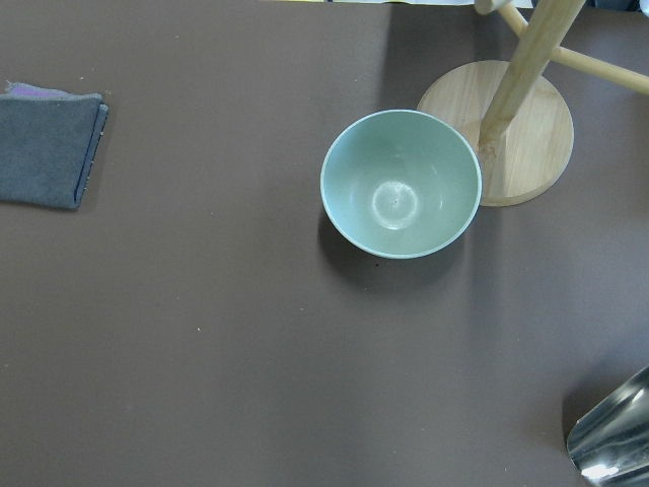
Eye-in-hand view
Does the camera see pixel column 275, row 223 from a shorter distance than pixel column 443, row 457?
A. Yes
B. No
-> B
